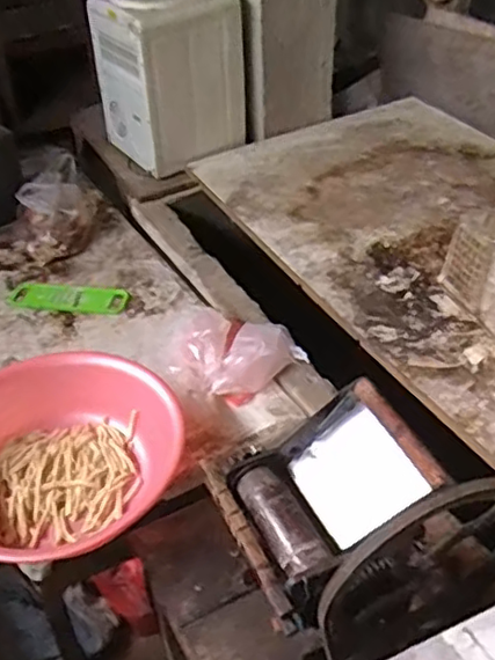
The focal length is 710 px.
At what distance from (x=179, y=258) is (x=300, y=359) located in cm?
47.8

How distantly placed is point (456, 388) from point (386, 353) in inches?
5.75

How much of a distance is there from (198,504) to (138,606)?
1.722 feet

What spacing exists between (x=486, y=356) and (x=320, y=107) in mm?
1057

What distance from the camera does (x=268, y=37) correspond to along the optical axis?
1.911 m

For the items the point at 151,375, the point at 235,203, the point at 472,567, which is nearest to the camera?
the point at 472,567

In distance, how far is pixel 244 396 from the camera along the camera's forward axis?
4.310 ft

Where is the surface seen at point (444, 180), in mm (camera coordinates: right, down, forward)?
(499, -382, 1860)

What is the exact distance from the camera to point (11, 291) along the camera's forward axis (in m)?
1.640

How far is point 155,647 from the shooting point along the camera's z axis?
1493mm

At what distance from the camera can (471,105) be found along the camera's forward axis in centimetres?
205.0

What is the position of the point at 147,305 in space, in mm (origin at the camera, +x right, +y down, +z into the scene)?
(-224, -55, 1575)

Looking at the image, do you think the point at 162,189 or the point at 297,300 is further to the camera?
the point at 162,189

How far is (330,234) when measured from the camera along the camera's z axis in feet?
5.484

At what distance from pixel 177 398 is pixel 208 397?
0.056 metres

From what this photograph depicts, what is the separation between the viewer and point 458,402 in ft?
4.123

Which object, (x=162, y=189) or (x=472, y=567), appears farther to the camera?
(x=162, y=189)

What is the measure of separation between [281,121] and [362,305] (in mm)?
817

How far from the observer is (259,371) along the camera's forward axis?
1.328 metres

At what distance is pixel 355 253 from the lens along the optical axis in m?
1.609

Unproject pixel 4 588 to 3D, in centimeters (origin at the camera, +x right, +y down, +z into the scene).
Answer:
(-57.4, 61.1, 161.8)

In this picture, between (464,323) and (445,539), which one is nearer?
(445,539)

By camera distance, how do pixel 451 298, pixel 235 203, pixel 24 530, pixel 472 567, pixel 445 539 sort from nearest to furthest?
pixel 445 539, pixel 472 567, pixel 24 530, pixel 451 298, pixel 235 203
